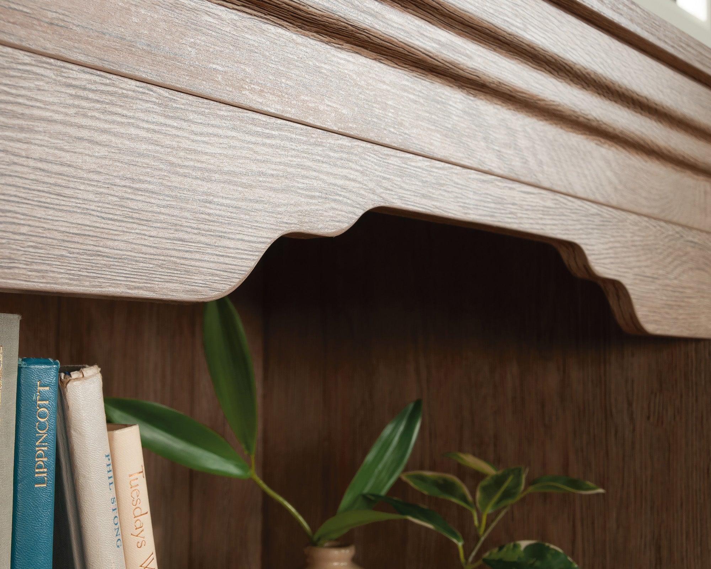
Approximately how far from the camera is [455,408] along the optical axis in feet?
3.46

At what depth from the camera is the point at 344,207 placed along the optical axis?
1.36 ft

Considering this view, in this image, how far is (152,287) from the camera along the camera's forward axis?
0.32 meters

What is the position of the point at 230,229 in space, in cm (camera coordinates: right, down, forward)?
(-7, -3, 35)

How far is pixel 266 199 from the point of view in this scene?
0.37 meters

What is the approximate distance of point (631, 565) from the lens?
882mm

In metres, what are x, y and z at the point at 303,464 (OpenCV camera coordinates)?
(-0.09, 0.31, 1.16)

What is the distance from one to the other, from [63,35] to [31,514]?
0.87 feet

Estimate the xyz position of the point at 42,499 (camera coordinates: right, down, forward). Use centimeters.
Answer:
(-18, 12, 39)

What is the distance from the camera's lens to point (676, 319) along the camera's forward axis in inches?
29.0

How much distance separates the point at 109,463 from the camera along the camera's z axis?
416mm

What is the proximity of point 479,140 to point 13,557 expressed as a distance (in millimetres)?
415

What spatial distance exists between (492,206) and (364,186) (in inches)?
5.3

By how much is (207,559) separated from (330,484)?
231mm

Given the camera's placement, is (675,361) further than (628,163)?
Yes

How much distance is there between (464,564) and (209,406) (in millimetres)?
465

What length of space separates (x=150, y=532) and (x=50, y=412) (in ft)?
0.38

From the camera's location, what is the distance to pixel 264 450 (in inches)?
46.0

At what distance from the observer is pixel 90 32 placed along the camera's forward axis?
0.30m

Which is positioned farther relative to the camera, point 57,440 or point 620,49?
point 620,49

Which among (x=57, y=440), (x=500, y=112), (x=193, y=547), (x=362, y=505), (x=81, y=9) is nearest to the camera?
(x=81, y=9)

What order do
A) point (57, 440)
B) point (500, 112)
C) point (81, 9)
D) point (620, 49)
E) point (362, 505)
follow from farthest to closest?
point (362, 505), point (620, 49), point (500, 112), point (57, 440), point (81, 9)
